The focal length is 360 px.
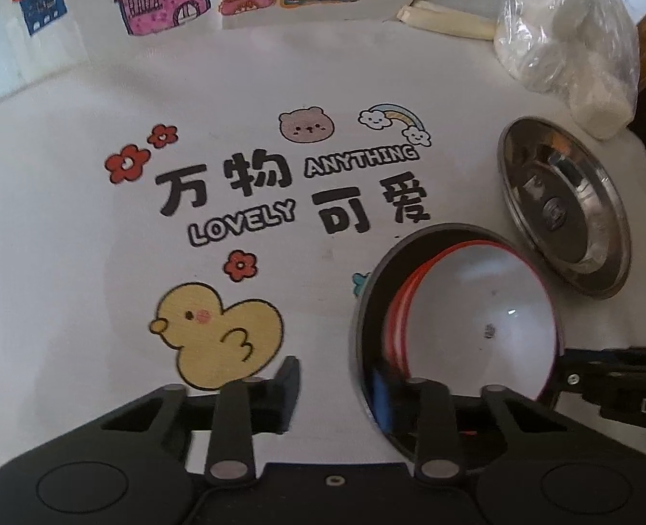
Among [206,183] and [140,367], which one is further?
[206,183]

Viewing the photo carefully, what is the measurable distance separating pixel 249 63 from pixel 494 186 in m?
0.222

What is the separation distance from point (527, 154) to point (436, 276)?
192mm

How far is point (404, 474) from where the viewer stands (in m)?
0.056

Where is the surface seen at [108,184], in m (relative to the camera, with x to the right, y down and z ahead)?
(-0.140, -0.052, 0.201)

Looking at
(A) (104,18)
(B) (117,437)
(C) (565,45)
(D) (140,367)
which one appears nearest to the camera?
(B) (117,437)

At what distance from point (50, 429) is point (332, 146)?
0.259 metres

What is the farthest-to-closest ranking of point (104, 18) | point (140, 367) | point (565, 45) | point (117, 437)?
point (565, 45), point (104, 18), point (140, 367), point (117, 437)

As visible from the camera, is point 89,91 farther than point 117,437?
Yes

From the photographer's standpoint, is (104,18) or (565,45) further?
(565,45)

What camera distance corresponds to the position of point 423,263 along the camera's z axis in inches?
6.02

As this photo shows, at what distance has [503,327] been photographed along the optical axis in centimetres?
16.3

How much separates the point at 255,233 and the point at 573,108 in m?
0.394

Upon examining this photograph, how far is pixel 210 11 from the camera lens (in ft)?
0.812

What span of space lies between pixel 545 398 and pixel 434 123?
22.4cm

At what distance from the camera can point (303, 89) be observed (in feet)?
0.844

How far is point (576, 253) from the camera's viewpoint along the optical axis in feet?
0.819

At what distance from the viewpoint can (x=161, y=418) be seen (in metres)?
0.074

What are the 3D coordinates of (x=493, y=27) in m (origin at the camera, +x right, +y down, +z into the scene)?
(0.197, -0.280, 0.323)

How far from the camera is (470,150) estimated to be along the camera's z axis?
0.891ft

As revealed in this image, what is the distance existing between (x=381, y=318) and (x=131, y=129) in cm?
21.2

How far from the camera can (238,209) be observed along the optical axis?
214 mm

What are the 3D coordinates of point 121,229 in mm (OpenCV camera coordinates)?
(-123, -21, 194)
